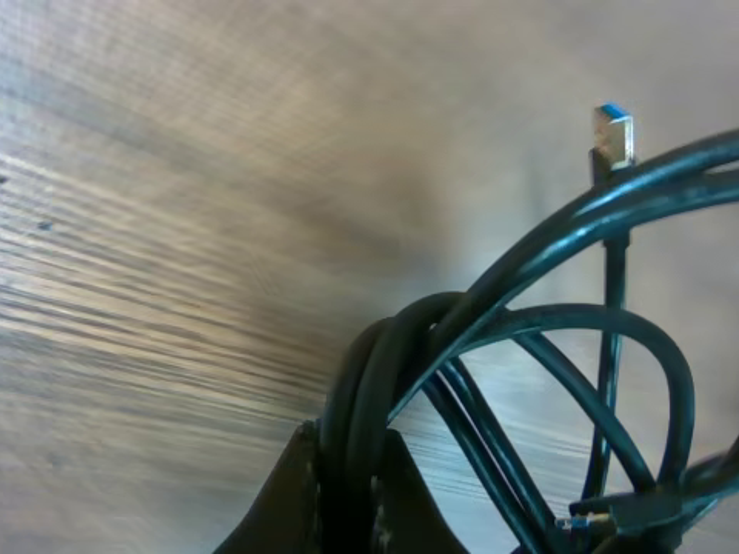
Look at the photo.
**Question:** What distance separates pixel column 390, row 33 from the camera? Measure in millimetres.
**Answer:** 149 millimetres

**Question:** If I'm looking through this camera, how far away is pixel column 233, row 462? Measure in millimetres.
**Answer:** 150 millimetres

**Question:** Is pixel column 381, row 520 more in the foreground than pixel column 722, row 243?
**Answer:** yep

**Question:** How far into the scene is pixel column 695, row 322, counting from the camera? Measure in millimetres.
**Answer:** 266 millimetres

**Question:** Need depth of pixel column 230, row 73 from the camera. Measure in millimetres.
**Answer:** 128 millimetres

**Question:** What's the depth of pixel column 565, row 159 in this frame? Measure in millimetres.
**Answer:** 195 millimetres

